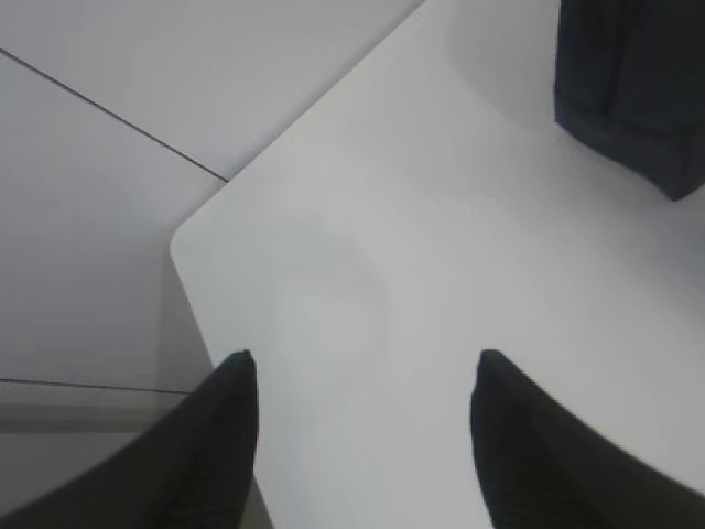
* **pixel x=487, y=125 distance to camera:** 0.50 m
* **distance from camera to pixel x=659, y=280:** 0.40 m
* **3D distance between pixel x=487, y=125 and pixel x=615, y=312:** 0.20 m
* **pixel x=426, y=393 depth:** 0.45 m
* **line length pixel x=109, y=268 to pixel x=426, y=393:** 0.42 m
